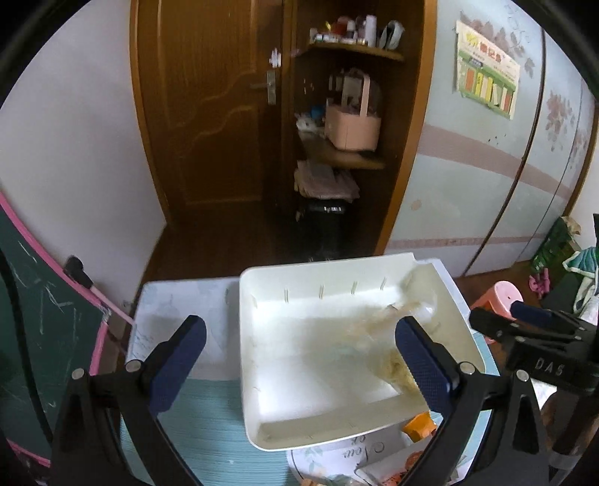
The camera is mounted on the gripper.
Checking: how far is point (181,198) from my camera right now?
about 137.1 cm
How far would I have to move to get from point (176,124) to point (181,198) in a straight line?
about 51.2 cm
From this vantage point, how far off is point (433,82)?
about 47.5 cm
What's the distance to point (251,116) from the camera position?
about 107.3 cm
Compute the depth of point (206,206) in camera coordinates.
about 144.2 cm
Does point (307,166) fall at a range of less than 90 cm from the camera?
no
